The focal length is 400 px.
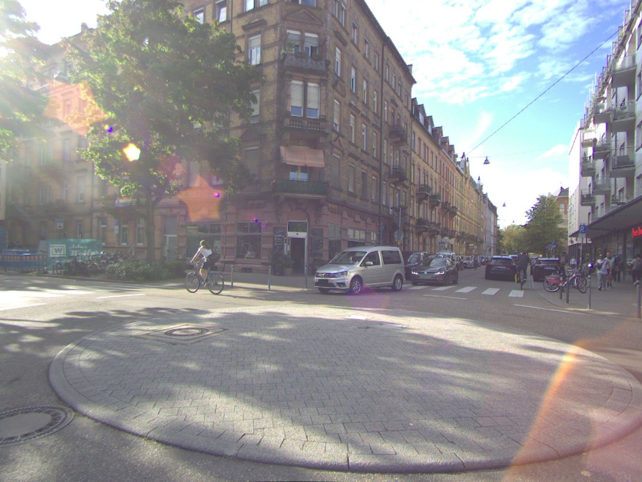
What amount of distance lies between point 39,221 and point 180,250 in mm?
19049

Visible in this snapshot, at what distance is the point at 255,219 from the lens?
27.3 m

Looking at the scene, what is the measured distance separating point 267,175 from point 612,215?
19.6 meters

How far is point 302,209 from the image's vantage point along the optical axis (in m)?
23.8

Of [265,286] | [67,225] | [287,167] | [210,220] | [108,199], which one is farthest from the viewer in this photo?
[67,225]

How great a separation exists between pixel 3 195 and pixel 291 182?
3423cm

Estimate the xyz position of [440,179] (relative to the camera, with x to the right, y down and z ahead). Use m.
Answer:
(17.18, -8.52, 58.17)

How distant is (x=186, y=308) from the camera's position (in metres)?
8.80

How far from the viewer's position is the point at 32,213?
35.5 metres

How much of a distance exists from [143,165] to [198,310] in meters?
14.0

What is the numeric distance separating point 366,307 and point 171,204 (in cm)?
2129

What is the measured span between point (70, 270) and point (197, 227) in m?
8.95

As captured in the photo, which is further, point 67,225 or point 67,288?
point 67,225

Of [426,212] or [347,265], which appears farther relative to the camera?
[426,212]

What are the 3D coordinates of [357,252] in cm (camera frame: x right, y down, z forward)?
(141, 42, 1552)

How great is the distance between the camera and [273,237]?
904 inches

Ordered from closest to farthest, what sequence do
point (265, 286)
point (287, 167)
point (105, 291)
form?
1. point (105, 291)
2. point (265, 286)
3. point (287, 167)

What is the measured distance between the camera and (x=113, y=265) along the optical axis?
19141 mm

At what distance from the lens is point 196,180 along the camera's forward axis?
1029 inches

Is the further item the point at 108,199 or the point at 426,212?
the point at 426,212

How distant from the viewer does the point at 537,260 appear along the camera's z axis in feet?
89.8

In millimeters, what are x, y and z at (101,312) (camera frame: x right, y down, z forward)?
(-4693, 1473, 8183)

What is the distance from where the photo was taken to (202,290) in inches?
536
